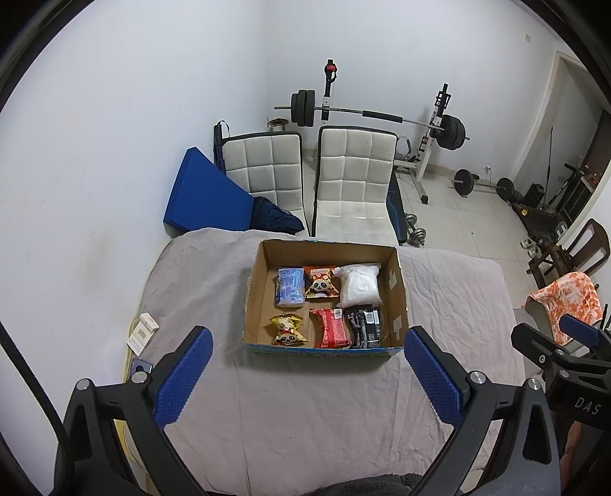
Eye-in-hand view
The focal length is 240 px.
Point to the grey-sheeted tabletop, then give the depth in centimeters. 306,401, 43.0 centimeters
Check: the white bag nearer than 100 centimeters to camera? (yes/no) yes
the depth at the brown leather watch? This image doesn't seem to have a brown leather watch in it.
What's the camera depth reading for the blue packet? 54.7 centimeters
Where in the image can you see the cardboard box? 399,290
